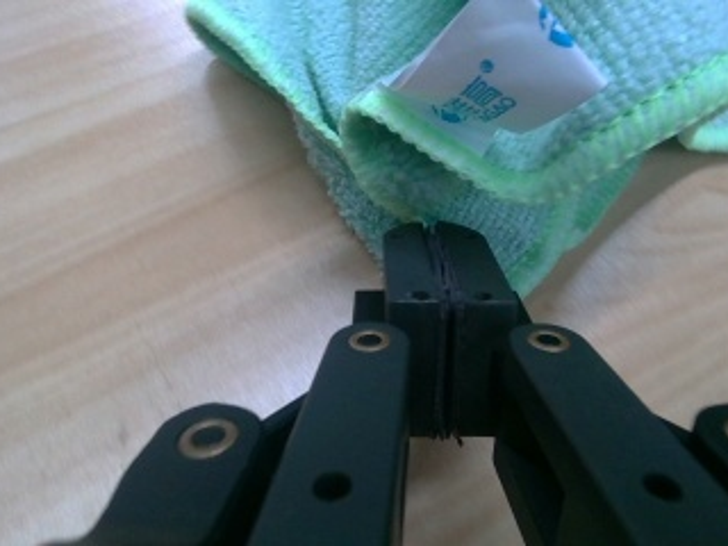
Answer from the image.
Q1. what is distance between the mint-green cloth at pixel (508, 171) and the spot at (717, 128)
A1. 8.7 cm

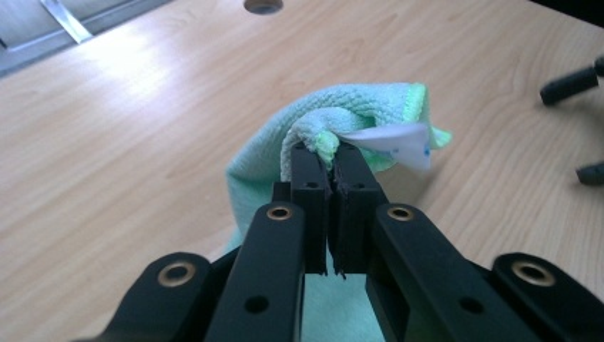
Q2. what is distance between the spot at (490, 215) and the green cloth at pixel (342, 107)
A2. 17.2 cm

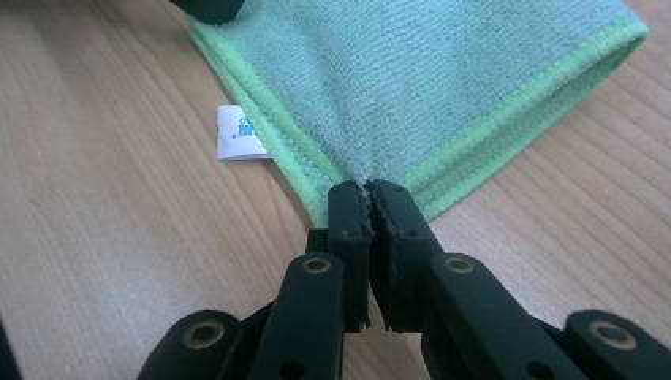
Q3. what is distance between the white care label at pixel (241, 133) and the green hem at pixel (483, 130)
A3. 7.1 cm

